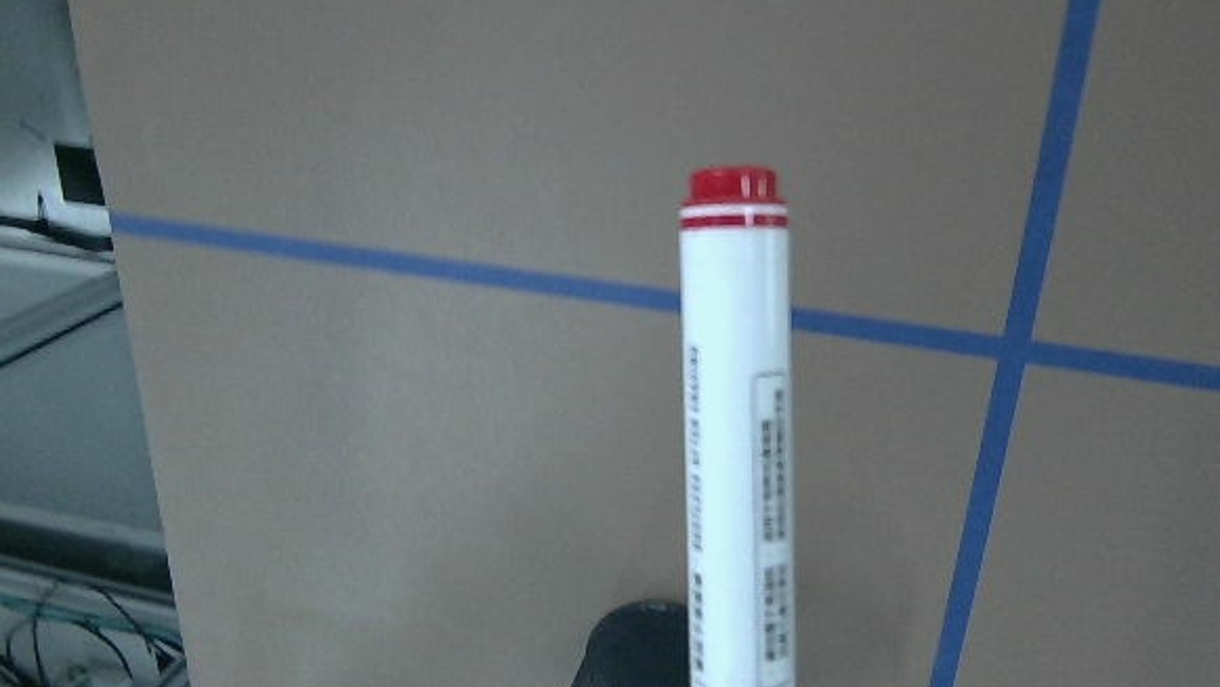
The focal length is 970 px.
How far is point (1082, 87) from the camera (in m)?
0.32
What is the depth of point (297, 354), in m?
0.44
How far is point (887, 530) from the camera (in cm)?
41.3
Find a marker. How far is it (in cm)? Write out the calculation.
Pixel: (735, 213)
Edge pixels: (686, 484), (791, 482)
Apparent size = sqrt((791 - 686)**2 + (484 - 482)**2) = 105 px
Actual size ~ 1.3 cm
Distance from the camera = focal length * actual size / apparent size = 970 * 1.3 / 105 = 12.0 cm
